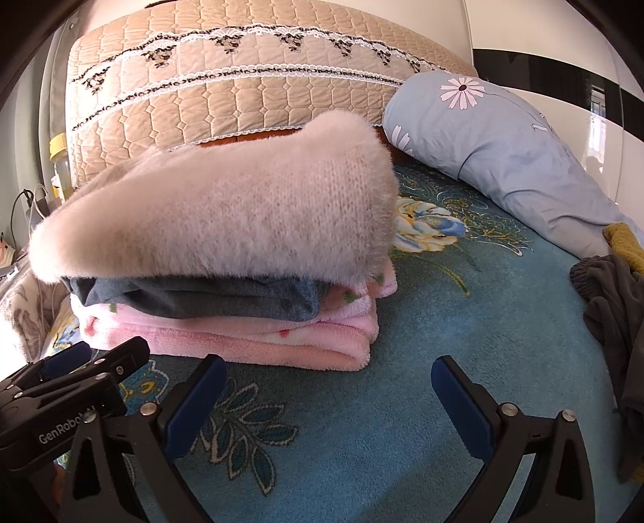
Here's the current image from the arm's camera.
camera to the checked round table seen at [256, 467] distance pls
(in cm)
no checked round table in this image
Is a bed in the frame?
yes
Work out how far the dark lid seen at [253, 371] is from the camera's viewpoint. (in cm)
can't see any dark lid
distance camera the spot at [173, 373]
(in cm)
14.8 cm
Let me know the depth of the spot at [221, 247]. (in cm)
8.5 cm
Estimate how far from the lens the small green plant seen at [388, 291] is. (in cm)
small green plant not visible
